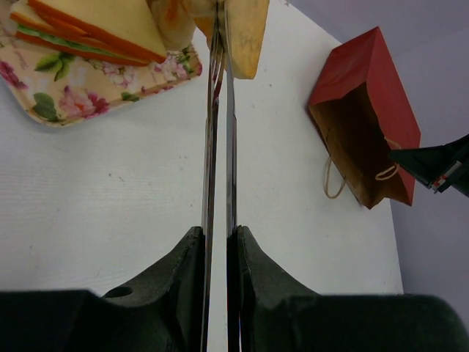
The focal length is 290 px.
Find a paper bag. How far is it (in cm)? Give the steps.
Pixel: (359, 105)
Edges: (336, 48), (394, 199)
Size in pixels = sqrt((394 - 336)^2 + (199 - 48)^2) = 162 px
True size: about 37.5 cm
Distance = focal length * true size / size in pixels = 290 * 37.5 / 162 = 67.1 cm
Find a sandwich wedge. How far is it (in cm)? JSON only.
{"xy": [122, 23], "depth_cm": 24.8}
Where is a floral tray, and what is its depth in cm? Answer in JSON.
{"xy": [62, 89], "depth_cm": 25.8}
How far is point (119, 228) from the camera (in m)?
0.281
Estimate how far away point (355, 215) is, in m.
0.664
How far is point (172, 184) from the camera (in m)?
0.331
